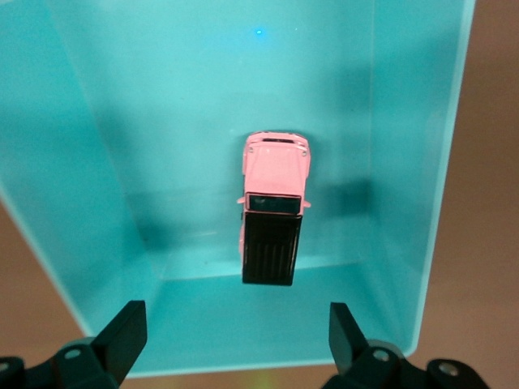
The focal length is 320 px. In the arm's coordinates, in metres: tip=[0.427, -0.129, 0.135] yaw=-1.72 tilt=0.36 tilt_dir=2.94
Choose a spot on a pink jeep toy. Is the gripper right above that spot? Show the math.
Pink jeep toy: pixel (274, 206)
Where the gripper would land: (247, 224)
Error right in the picture ≈ 0.019 m
Error up in the picture ≈ 0.012 m
Picture right, in the arm's axes = (cos(yaw), sin(yaw)) = (cos(-1.72), sin(-1.72)) = (-0.149, -0.989)
Picture up, in the arm's axes = (-sin(yaw), cos(yaw)) = (0.989, -0.149)
Move = error right × picture right + error up × picture up = 0.019 × (-0.149, -0.989) + 0.012 × (0.989, -0.149) = (0.009, -0.021) m
Goal = tip + move = (0.427, -0.129) + (0.009, -0.021) = (0.436, -0.150) m
Length of the move = √(0.009² + (-0.021)²) = 0.023 m
Lined up (within 0.02 m)? 0.023 ≥ 0.02, so no
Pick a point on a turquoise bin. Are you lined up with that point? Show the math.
Turquoise bin: pixel (405, 244)
Where the gripper would land: (247, 224)
Error right in the picture ≈ 0.109 m
Error up in the picture ≈ -0.001 m
Picture right, in the arm's axes = (cos(yaw), sin(yaw)) = (cos(-1.72), sin(-1.72)) = (-0.149, -0.989)
Picture up, in the arm's axes = (-sin(yaw), cos(yaw)) = (0.989, -0.149)
Move = error right × picture right + error up × picture up = 0.109 × (-0.149, -0.989) + (-0.001) × (0.989, -0.149) = (-0.017, -0.108) m
Goal = tip + move = (0.427, -0.129) + (-0.017, -0.108) = (0.410, -0.237) m
Length of the move = √((-0.017)² + (-0.108)²) = 0.109 m
Lined up (within 0.02 m)? 0.109 ≥ 0.02, so no
